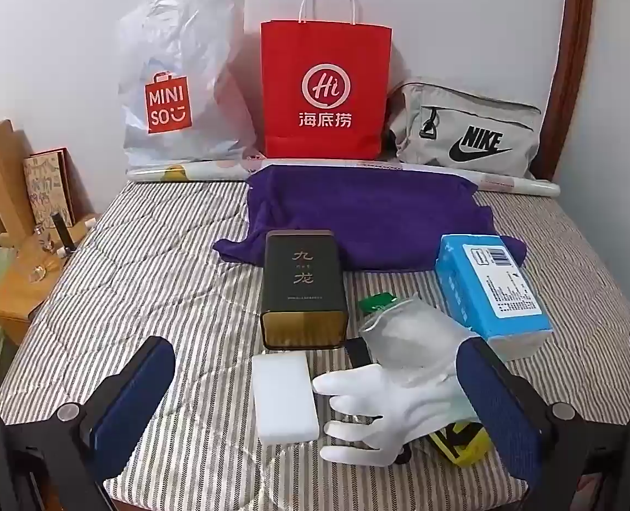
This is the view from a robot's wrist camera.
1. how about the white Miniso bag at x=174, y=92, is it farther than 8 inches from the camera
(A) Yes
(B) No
A
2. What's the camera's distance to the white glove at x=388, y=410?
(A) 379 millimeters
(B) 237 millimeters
B
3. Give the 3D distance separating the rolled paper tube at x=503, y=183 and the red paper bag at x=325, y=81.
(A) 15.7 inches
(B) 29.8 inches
A
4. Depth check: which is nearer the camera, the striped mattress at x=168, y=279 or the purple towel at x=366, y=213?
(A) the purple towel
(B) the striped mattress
B
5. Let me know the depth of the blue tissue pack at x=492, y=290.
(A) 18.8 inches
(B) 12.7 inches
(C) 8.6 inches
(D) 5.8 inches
B
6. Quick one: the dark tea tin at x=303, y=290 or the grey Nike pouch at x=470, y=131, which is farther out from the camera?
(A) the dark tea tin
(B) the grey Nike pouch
B
